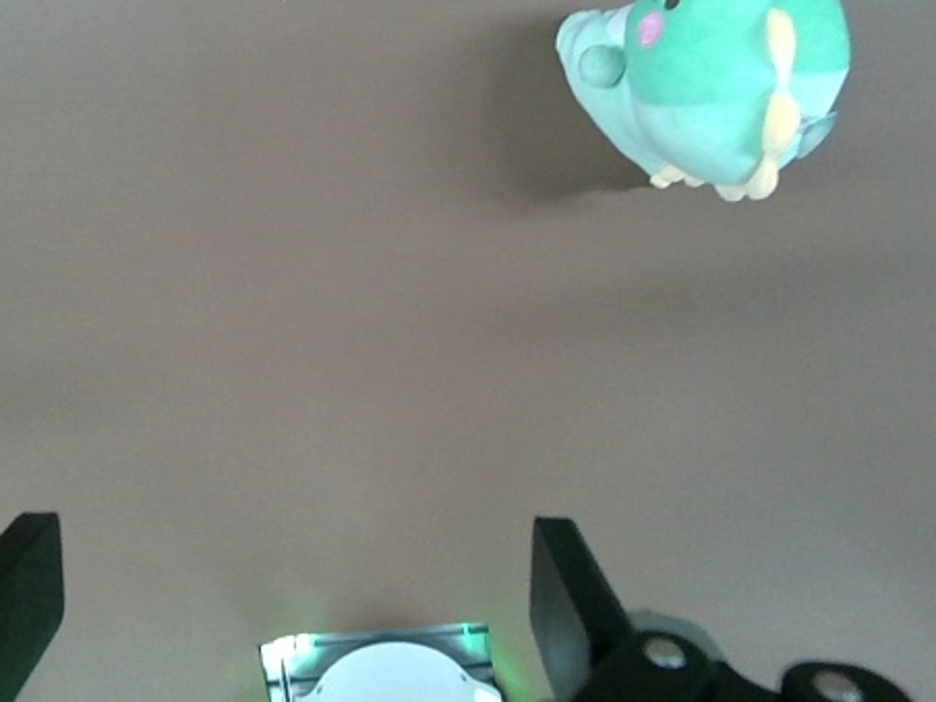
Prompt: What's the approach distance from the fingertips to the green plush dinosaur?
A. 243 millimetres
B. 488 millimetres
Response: A

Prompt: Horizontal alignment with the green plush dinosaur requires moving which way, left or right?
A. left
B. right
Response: B

